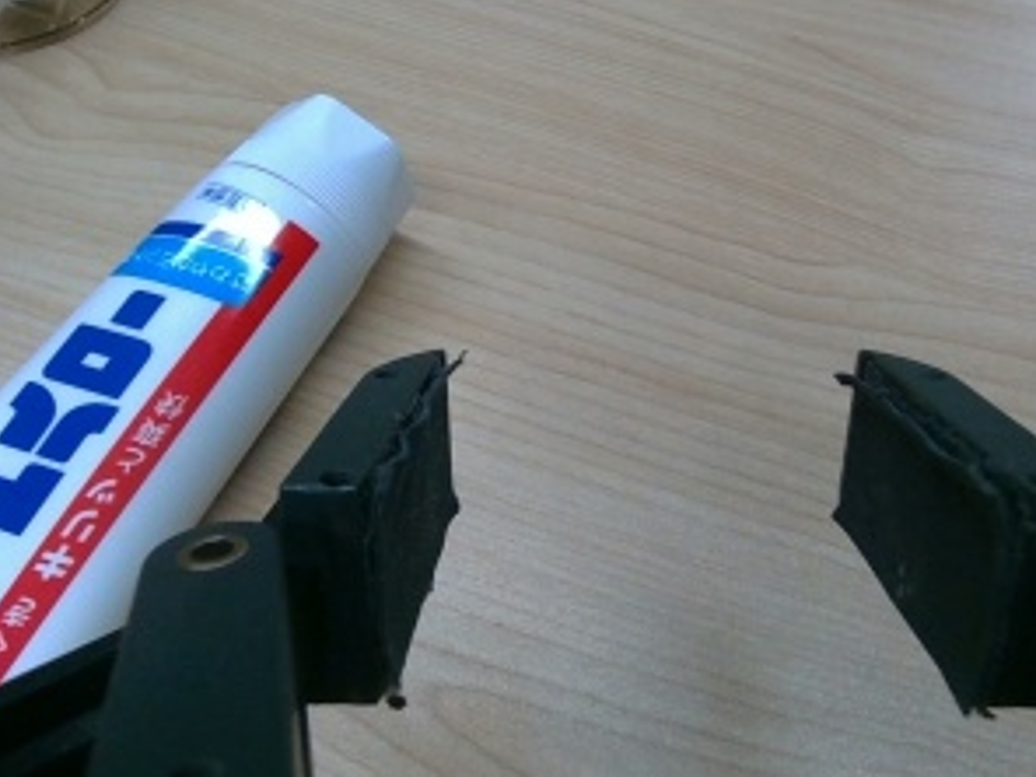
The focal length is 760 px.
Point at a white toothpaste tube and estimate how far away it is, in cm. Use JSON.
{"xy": [85, 467], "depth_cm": 12.9}
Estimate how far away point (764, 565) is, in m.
0.151
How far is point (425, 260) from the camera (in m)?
0.193
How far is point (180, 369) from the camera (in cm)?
13.8
